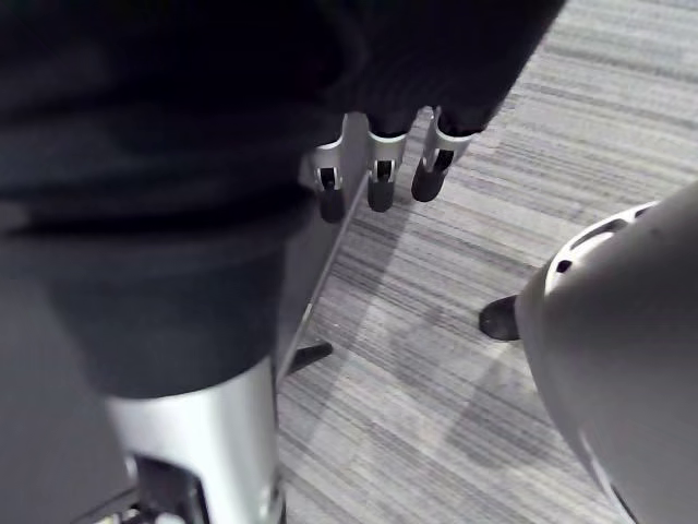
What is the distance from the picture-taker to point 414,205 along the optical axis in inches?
27.27

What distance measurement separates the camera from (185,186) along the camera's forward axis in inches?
1.79

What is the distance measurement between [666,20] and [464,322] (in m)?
0.66

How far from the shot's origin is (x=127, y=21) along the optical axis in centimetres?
3.3

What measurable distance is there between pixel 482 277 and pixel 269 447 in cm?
60.6

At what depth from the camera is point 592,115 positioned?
0.60 metres

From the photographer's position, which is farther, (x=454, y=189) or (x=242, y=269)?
(x=454, y=189)

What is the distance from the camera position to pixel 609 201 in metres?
0.56

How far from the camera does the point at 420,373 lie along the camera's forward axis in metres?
0.63

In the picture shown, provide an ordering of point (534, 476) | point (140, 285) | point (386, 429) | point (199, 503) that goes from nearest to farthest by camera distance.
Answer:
point (140, 285)
point (199, 503)
point (534, 476)
point (386, 429)

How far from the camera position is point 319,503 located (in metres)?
0.67

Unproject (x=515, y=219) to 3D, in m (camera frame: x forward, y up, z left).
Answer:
(0.612, 0.101, -0.323)

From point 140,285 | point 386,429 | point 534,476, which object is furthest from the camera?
point 386,429

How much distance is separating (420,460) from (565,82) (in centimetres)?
75.9

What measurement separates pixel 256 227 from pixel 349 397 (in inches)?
26.60

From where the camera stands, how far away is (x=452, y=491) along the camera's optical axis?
0.58 meters

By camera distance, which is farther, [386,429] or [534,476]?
[386,429]

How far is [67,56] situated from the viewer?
0.108ft

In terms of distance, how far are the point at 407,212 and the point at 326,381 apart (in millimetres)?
398

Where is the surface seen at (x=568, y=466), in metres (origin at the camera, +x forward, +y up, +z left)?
(0.517, -0.303, -0.359)

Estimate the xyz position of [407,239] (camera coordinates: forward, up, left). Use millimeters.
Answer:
(685, 73, -139)

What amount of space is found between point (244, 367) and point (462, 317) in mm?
604

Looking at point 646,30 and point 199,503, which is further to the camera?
point 646,30
